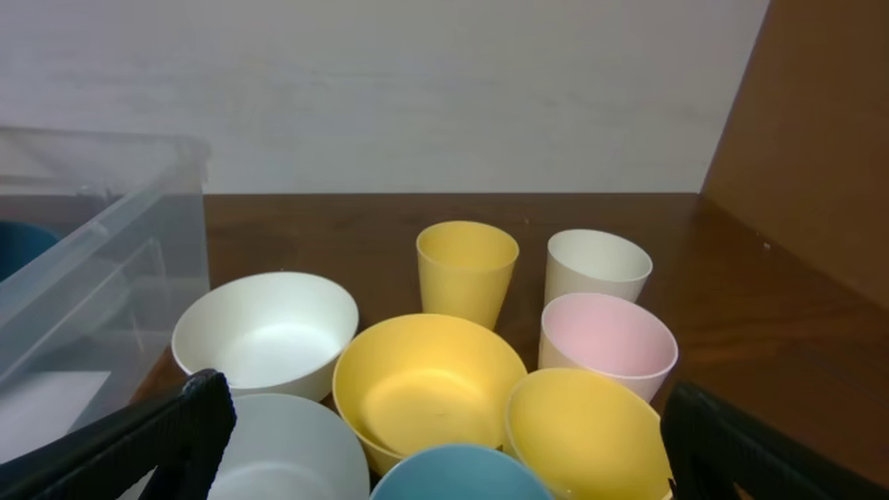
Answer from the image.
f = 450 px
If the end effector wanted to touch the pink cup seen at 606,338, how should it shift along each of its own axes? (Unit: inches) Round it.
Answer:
4 inches to the right / 4 inches down / 7 inches forward
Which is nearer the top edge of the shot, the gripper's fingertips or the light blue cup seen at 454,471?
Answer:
The gripper's fingertips
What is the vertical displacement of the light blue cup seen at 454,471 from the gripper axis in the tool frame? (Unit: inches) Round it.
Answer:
4 inches down
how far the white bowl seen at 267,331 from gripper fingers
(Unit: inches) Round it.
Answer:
Approximately 12 inches
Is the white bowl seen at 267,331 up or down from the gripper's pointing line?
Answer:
Down
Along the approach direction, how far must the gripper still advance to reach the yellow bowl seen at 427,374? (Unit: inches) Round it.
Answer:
Approximately 8 inches
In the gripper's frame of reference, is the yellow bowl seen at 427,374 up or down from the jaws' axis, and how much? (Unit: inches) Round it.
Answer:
6 inches down
